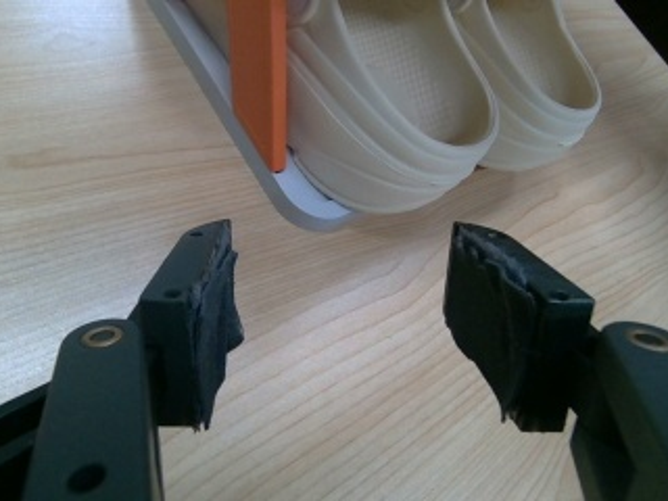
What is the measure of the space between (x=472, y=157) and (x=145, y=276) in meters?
0.14

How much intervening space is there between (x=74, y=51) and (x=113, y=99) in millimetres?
30

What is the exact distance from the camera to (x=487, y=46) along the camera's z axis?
0.23 meters

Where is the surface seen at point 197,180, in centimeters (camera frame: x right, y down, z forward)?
(-6.1, -3.1, 19.7)

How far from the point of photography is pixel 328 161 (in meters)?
0.20

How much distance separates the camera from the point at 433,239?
0.25 meters

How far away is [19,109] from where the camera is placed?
0.17 meters

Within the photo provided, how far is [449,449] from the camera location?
19.9cm

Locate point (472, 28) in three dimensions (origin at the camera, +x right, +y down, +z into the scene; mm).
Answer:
(70, -113, 235)

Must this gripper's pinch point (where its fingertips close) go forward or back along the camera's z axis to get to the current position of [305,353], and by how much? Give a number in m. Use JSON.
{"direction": "forward", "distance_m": 0.074}

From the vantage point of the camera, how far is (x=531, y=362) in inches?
3.07

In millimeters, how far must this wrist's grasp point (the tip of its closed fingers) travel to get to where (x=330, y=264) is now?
99

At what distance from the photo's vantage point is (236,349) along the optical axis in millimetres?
174

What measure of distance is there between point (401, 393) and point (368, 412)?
0.02 metres

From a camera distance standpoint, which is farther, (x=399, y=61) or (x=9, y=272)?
(x=399, y=61)

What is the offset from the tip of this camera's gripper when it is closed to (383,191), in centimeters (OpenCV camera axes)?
(2.0, -2.7, 8.4)

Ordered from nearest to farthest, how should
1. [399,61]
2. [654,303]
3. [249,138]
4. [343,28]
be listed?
[343,28] → [249,138] → [399,61] → [654,303]

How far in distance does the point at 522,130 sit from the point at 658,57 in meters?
0.42

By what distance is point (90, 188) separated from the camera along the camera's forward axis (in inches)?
6.80

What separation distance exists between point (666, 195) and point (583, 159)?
0.312 feet

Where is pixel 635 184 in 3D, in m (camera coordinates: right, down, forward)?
(0.238, -0.052, 0.378)

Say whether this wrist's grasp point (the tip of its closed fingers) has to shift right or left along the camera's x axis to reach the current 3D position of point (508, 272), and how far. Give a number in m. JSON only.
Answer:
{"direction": "right", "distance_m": 0.031}

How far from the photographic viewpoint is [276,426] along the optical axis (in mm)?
168

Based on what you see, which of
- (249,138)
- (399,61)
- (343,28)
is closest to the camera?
(343,28)

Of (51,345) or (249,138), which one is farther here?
(249,138)

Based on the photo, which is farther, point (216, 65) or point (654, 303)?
point (654, 303)

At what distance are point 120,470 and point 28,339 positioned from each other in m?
0.12
